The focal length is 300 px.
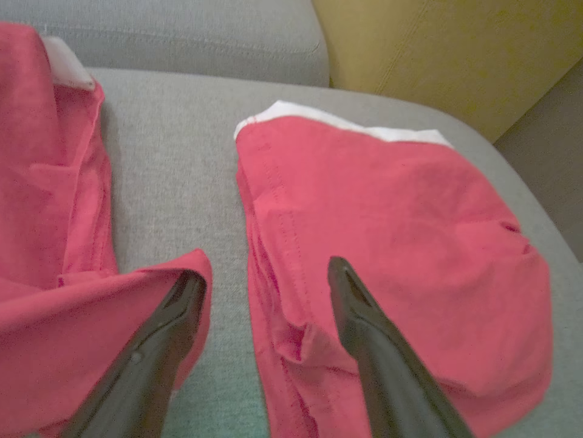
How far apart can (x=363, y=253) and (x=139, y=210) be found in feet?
0.392

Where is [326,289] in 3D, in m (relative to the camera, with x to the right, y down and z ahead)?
(0.015, 0.031, 0.130)

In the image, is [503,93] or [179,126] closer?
[179,126]

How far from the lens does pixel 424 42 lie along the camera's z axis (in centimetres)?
40.1

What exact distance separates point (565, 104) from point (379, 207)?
1.711 feet

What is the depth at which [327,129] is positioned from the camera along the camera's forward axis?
18.4 cm

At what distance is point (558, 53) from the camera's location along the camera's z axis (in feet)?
1.406

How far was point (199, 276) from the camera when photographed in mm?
93

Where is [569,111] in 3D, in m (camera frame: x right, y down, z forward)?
(0.418, -0.162, 0.485)

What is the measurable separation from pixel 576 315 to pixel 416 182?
0.170 meters

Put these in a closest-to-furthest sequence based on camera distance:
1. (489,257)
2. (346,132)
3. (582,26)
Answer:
(489,257) < (346,132) < (582,26)

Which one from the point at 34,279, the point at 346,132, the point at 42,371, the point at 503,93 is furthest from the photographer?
the point at 503,93

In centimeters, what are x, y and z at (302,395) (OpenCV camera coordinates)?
(0.5, 7.2, 11.8)

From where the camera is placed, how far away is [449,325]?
0.462 feet

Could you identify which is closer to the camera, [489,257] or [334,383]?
[334,383]

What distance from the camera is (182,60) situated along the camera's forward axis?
366 millimetres

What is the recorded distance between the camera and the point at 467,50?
1.331ft

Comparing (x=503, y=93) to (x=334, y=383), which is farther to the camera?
(x=503, y=93)

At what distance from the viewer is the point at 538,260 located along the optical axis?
0.168 metres

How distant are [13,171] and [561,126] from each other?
2.194 ft

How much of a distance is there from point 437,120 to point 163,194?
319 millimetres

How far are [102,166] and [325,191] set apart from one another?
121 mm

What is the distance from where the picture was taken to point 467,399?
143 mm
